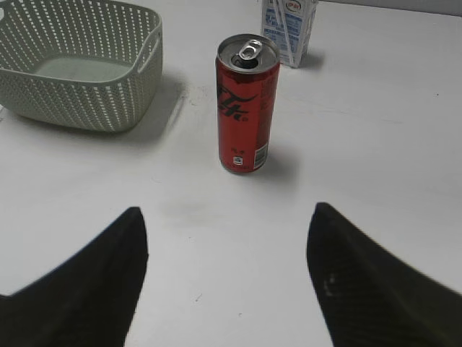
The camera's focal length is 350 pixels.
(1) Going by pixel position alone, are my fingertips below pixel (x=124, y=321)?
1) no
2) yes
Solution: 1) no
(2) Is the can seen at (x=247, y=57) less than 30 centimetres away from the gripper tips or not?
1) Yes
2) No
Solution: 1) Yes
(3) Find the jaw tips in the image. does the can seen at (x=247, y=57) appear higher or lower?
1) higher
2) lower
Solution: 1) higher
